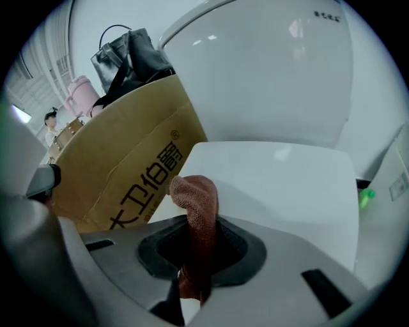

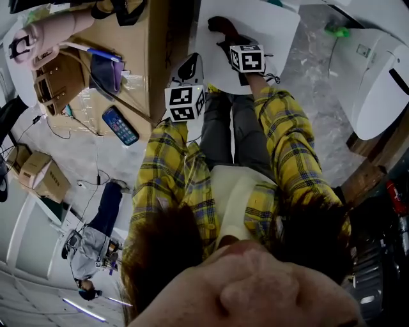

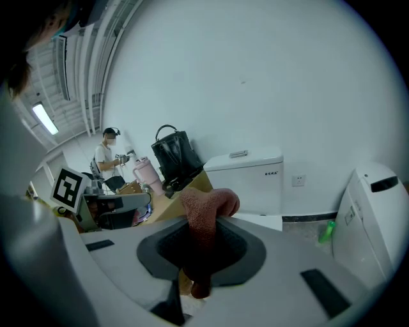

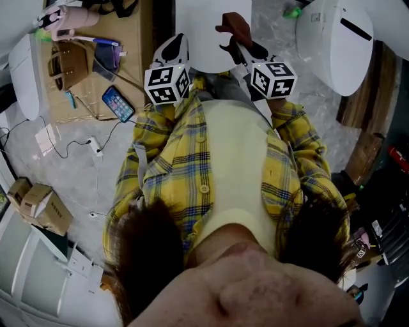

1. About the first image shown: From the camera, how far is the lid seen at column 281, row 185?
11.7 centimetres
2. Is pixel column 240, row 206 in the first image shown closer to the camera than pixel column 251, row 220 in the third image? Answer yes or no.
Yes
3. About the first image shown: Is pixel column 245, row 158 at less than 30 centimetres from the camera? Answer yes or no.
Yes
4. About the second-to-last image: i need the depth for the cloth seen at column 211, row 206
9.5 centimetres
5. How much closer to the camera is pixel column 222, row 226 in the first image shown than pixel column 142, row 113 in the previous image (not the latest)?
79.6 centimetres
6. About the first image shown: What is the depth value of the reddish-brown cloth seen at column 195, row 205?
9.6 centimetres
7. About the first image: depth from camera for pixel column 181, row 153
35.5 centimetres
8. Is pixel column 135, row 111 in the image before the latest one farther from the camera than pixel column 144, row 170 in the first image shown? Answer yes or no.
Yes
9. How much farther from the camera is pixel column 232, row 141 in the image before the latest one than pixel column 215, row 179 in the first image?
38.4 centimetres
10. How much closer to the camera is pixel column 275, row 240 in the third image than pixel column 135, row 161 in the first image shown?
18.6 centimetres
